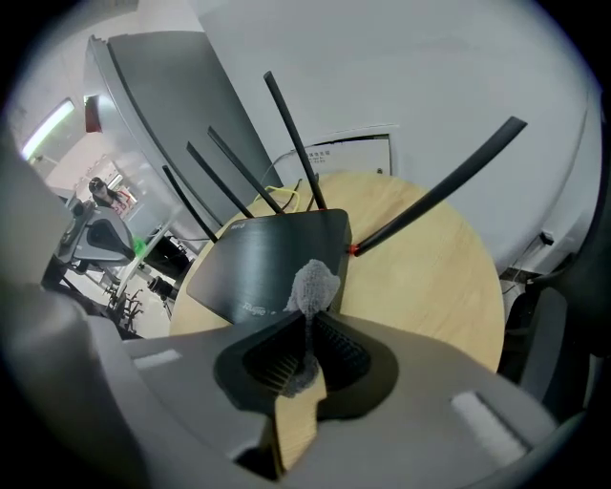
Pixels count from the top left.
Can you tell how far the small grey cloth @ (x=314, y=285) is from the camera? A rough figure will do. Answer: 4 inches, roughly.
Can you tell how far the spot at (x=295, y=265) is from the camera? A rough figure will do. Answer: 6 inches, roughly.
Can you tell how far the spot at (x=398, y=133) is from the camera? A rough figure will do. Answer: 9 inches, roughly.
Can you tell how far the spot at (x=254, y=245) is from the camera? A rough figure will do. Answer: 8 inches, roughly.
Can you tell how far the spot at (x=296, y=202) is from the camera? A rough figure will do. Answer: 13 inches, roughly.
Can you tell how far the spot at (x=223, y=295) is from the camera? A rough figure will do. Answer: 6 inches, roughly.
